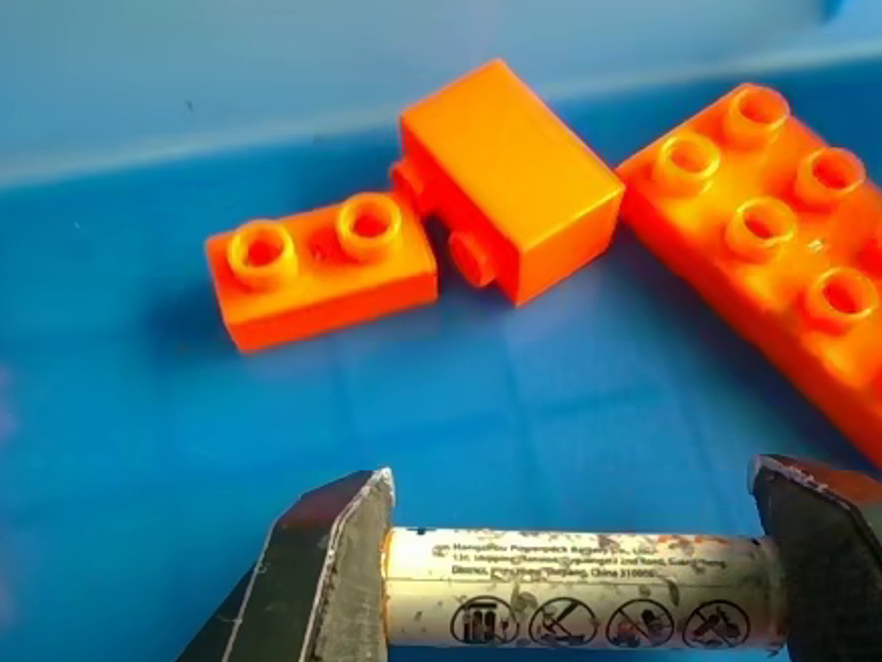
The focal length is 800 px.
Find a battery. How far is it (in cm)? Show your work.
Position in the image: (584, 594)
Edges: (385, 586), (781, 594)
Apparent span = √((781 - 385)² + (594 - 586)²) = 396 px
True span ≈ 4.6 cm
Distance from the camera = focal length × true span / apparent span = 800 × 4.6 / 396 = 9.3 cm
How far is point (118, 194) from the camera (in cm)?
12.1
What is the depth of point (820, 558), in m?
0.08
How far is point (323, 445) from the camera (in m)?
0.11
